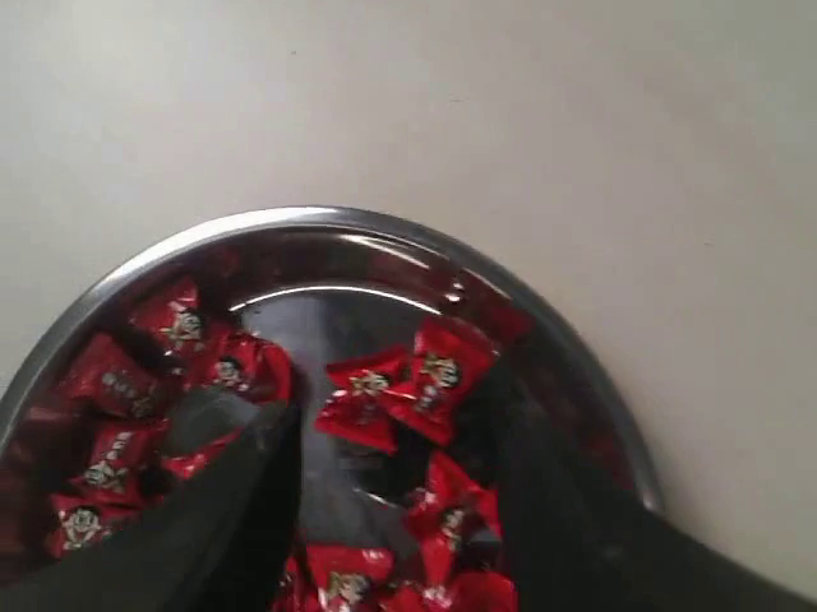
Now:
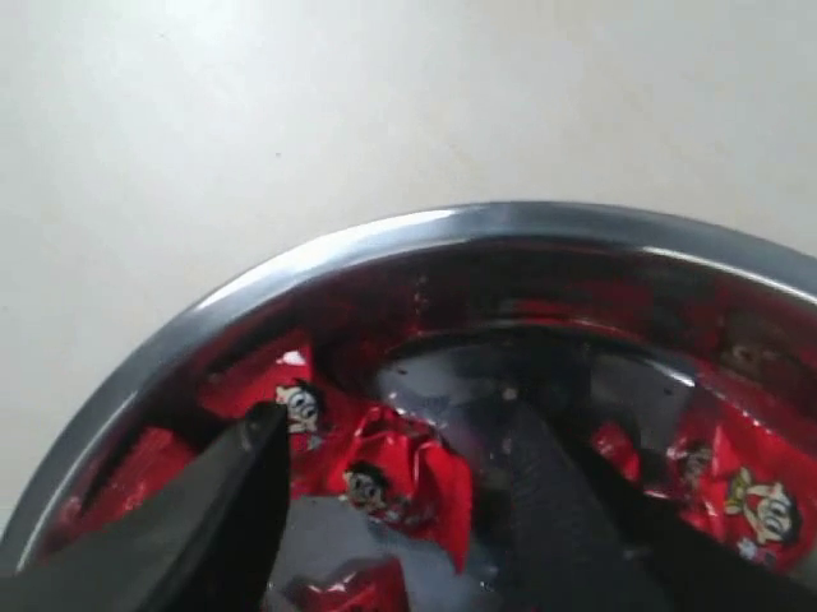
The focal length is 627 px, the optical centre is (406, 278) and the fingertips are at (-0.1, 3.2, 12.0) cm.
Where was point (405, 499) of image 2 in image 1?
[251, 377]
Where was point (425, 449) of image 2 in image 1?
[265, 348]
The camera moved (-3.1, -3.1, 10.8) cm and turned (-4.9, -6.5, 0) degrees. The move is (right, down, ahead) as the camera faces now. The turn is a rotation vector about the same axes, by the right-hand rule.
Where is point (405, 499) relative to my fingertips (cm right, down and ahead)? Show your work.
Match in image 1: (251, 377)
Lens distortion: small
With the camera's turn undone = (251, 377) rotated by (4.9, 6.5, 0) degrees = (326, 321)
Disparity in y = 321 - 499 = -178 px
Pixels from centre = 321 - 278 = 43 px
Depth = (focal length * move down - pixels from centre * move ahead) / disparity = (627 * (-3.1) - 43 * 10.8) / (-178) = (-1943.7 - 464.4) / (-178) = -2408.1 / (-178) = 13.5 cm
Right of the camera = (x - centre x) * depth / focal length = (405 - 406) * 13.5 / 627 = 0.0 cm
Down from the camera = (y - centre y) * depth / focal length = (499 - 278) * 13.5 / 627 = 4.8 cm
Offset = (right, down, depth) - fingertips = (0.0, 4.8, 13.5) - (-0.1, 3.2, 12.0) = (0.1, 1.6, 1.5) cm
Would closing now pinch that exact spot? no
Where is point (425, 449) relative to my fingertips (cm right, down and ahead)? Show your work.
Match in image 1: (265, 348)
Lens distortion: small
With the camera's turn undone = (265, 348) rotated by (4.9, 6.5, 0) degrees = (339, 293)
Disparity in y = 293 - 449 = -156 px
Pixels from centre = 293 - 278 = 15 px
Depth = (focal length * move down - pixels from centre * move ahead) / disparity = (627 * (-3.1) - 15 * 10.8) / (-156) = (-1943.7 - 162) / (-156) = -2105.7 / (-156) = 13.5 cm
Right of the camera = (x - centre x) * depth / focal length = (425 - 406) * 13.5 / 627 = 0.4 cm
Down from the camera = (y - centre y) * depth / focal length = (449 - 278) * 13.5 / 627 = 3.7 cm
Offset = (right, down, depth) - fingertips = (0.4, 3.7, 13.5) - (-0.1, 3.2, 12.0) = (0.5, 0.5, 1.5) cm
Would closing now pinch that exact spot? maybe
